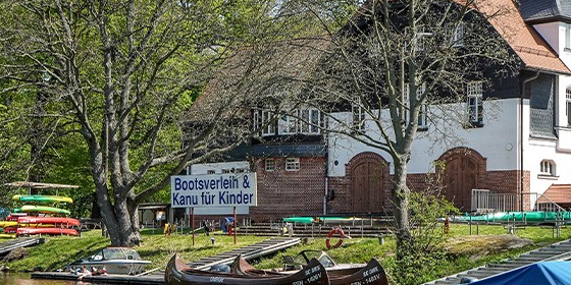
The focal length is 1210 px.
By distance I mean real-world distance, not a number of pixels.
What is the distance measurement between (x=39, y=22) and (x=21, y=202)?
764 inches

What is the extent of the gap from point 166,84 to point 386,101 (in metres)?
10.4

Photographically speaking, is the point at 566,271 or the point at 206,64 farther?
the point at 206,64

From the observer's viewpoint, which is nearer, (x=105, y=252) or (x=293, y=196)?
(x=105, y=252)

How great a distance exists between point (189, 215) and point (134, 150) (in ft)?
17.6

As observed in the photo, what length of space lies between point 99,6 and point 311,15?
28.7 feet

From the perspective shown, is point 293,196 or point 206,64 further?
point 293,196

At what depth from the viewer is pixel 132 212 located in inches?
1986

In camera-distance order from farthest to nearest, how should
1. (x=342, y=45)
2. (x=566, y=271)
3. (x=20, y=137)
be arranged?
(x=20, y=137) > (x=342, y=45) > (x=566, y=271)

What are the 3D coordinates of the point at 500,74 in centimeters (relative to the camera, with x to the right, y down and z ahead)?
(911, -288, 5125)

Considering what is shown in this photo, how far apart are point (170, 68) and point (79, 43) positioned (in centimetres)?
385

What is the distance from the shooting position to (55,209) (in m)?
63.0

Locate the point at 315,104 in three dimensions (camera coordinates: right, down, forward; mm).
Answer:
(1060, -1348, 42561)

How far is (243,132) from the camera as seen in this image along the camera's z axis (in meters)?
49.1

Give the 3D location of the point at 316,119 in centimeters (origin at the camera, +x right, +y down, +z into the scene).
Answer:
(151, -112, 5885)

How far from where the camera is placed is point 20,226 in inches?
2382

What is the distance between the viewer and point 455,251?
38.5 m

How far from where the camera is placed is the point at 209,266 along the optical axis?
137 feet

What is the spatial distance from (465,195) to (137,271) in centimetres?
1539

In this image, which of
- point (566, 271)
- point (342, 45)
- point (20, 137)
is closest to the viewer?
point (566, 271)

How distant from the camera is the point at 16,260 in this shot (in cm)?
5310

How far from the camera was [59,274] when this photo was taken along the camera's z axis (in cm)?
4661

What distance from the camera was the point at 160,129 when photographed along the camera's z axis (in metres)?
53.2
